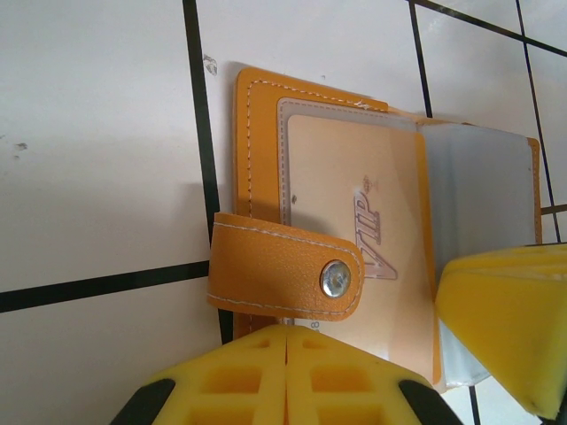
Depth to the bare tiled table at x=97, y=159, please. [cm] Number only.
8.1
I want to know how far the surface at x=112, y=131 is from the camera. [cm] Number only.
8.3
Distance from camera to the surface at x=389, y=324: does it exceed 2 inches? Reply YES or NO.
YES
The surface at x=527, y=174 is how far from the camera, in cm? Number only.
15.0
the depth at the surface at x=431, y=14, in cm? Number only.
15.6
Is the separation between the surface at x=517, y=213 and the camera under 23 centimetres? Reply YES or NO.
YES
